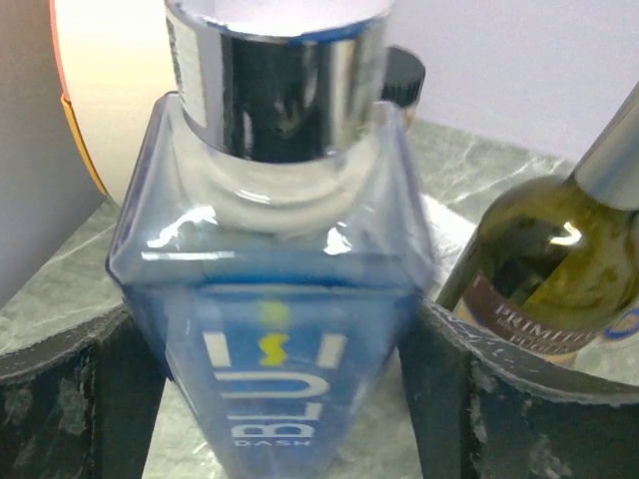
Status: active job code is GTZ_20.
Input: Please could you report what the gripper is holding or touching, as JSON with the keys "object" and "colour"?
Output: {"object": "bottle", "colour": "blue"}
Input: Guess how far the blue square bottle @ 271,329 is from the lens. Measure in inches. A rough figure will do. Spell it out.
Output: Four inches.
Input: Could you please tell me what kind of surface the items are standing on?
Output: A grey, marbled stone-like countertop
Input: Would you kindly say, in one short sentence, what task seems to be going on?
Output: The gripper seems to be picking up or placing an item on a countertop.
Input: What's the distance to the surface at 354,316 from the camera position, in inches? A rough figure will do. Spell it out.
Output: Four inches.
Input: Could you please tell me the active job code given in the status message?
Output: The active job code is GTZ_20.
